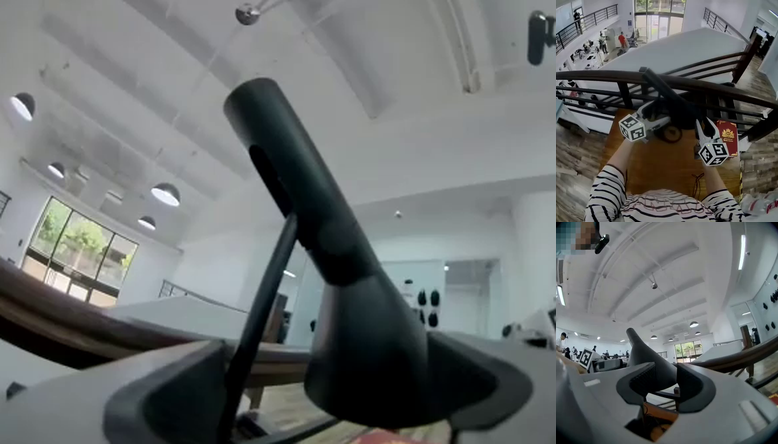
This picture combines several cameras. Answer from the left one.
Estimate the real-world distance between the point at (348, 179) and the point at (366, 58).
Answer: 1.52 meters.
Estimate the real-world distance between the point at (172, 89) and the point at (219, 186).
Answer: 2.51 meters.
Estimate the real-world distance between the point at (207, 322) and the point at (388, 58).
Answer: 3.33 meters.
What's the depth to the point at (388, 58)?
Answer: 1.77 meters.
Report the depth value at the point at (172, 89).
Answer: 3.18 meters.
Could you estimate how far the point at (348, 179) is from the camera?
Answer: 2.18 meters.
